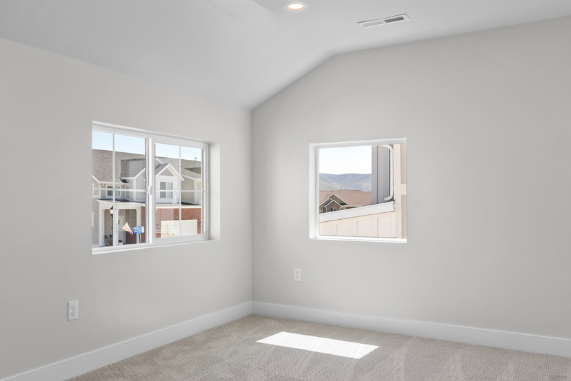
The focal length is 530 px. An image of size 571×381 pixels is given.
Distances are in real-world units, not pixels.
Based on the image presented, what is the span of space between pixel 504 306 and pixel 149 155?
116 inches

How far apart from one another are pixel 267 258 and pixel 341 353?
57.4 inches

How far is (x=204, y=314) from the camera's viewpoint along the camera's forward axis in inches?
176

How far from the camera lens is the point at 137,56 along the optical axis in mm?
3516

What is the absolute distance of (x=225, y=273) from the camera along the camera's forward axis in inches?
188

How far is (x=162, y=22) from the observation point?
10.8 feet

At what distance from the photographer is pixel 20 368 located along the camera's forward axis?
2.87m

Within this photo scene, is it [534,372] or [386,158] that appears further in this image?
[386,158]

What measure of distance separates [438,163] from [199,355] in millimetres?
2411

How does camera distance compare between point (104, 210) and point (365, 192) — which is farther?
point (365, 192)

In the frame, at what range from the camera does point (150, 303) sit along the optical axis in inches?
152

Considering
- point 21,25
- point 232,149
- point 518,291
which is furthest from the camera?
point 232,149

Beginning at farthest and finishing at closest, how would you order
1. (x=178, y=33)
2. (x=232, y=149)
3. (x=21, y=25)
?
(x=232, y=149)
(x=178, y=33)
(x=21, y=25)

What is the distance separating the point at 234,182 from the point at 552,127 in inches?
102

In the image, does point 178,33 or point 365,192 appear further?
point 365,192

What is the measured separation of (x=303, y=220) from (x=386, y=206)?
0.75 m

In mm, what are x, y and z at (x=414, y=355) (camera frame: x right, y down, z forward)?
(909, 1186, 3868)

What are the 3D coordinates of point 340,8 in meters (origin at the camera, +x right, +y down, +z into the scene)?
(0.36, -1.24, 3.67)

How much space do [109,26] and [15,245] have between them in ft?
4.62

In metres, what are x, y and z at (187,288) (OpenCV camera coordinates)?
(-0.81, 0.81, 4.29)

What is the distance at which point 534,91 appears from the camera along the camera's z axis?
410 cm

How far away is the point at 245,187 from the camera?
5.09 m

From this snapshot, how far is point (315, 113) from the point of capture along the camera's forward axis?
4.89 m
